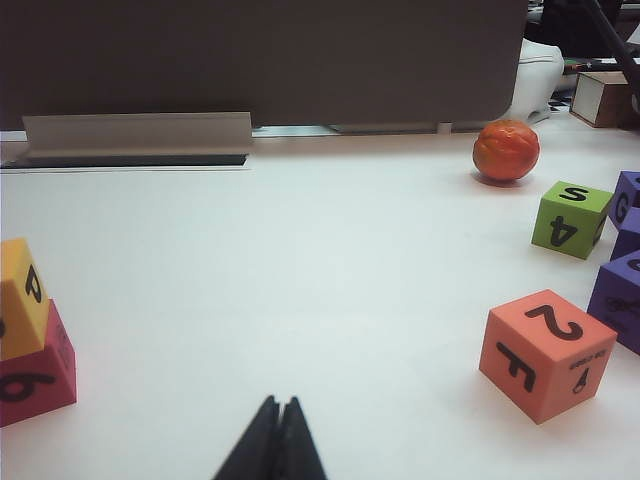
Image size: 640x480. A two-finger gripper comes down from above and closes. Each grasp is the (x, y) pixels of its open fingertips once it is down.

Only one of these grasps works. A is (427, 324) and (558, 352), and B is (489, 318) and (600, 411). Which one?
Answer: B

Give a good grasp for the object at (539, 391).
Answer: [[473, 341], [616, 376]]

